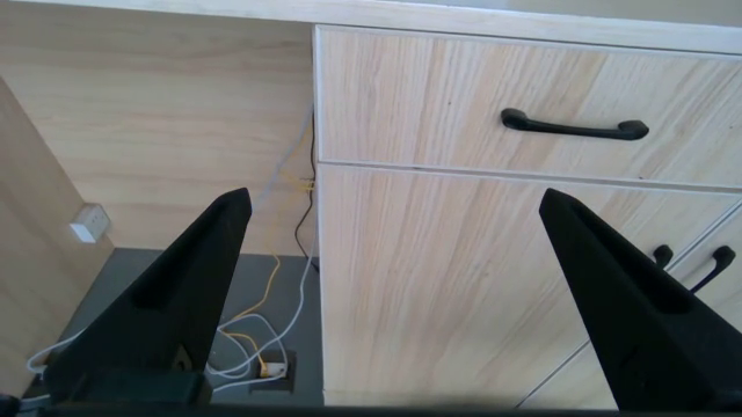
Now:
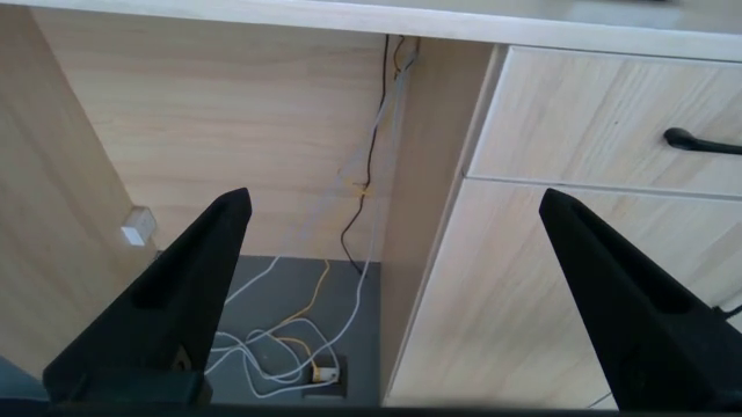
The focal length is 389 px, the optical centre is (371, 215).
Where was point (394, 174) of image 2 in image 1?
hidden
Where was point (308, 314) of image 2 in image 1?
[260, 309]
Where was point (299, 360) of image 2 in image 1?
[248, 356]
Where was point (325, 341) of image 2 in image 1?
[275, 336]
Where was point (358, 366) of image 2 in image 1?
[307, 361]
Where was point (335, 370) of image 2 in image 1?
[283, 365]
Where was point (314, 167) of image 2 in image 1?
[260, 162]
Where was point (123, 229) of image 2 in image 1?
[72, 227]
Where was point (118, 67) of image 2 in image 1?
[52, 61]
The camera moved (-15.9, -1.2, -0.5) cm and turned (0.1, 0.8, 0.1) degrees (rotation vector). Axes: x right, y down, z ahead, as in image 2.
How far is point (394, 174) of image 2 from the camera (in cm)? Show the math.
Match in image 1: hidden, so can't triangulate
Estimated depth ≈ 98.0 cm
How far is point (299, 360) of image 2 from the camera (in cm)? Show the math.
Match in image 1: (248, 356)
Lens distortion: small
Without the rotation = (248, 356) rotated by (-0.1, -0.8, -0.1) degrees = (242, 358)
Shift in x = 242 - 299 = -57 px
Pixels from centre = 242 - 371 = -129 px
Depth = (focal length · move right - pixels from centre · move ahead) / shift = (389 · (-15.9) - (-129) · (-0.5)) / (-57) = (-6185.1 - 64.5) / (-57) = -6249.6 / (-57) = 109.6 cm
